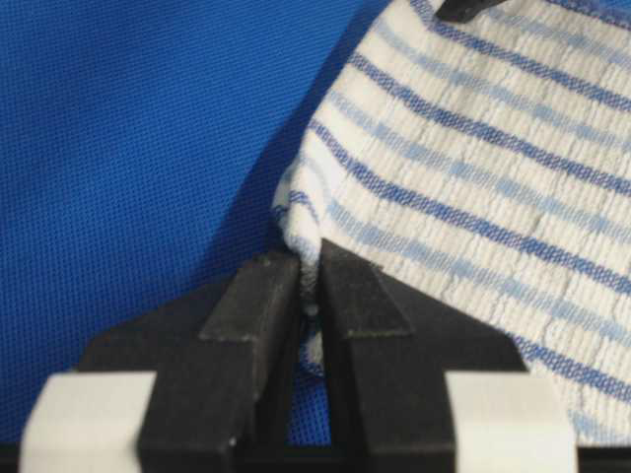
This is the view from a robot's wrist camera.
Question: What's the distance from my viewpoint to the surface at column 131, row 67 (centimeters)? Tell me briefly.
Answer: Roughly 18.5 centimeters.

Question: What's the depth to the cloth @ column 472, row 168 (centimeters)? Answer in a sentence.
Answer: The depth is 17.3 centimeters.

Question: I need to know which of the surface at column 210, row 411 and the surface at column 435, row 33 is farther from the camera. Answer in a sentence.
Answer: The surface at column 435, row 33 is further.

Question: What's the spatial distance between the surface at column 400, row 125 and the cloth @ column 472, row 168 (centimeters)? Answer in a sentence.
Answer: I get 2.4 centimeters.

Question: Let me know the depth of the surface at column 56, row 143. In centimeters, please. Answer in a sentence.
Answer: It's roughly 17.6 centimeters from the lens.

